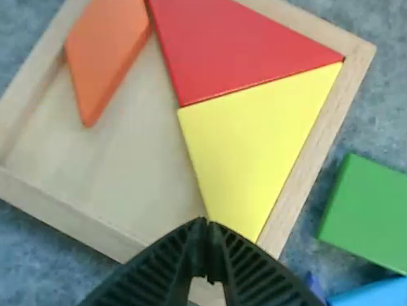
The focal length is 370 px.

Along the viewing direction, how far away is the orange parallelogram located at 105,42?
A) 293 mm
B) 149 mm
B) 149 mm
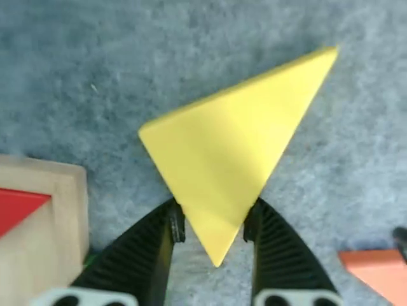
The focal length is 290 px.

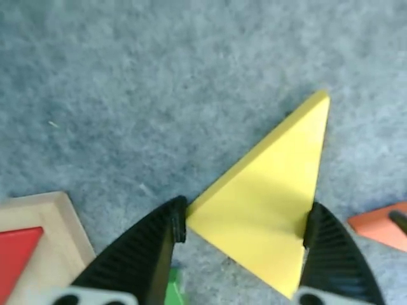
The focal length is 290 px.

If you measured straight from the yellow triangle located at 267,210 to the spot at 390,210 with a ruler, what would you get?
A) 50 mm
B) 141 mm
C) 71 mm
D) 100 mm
A) 50 mm
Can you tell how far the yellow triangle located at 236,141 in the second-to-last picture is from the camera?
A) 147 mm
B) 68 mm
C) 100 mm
C) 100 mm
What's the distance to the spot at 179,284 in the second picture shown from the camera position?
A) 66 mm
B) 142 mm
B) 142 mm
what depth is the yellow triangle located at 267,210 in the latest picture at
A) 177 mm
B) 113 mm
B) 113 mm
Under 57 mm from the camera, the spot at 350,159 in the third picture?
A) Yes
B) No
B) No
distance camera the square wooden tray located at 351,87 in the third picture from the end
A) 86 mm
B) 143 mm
B) 143 mm
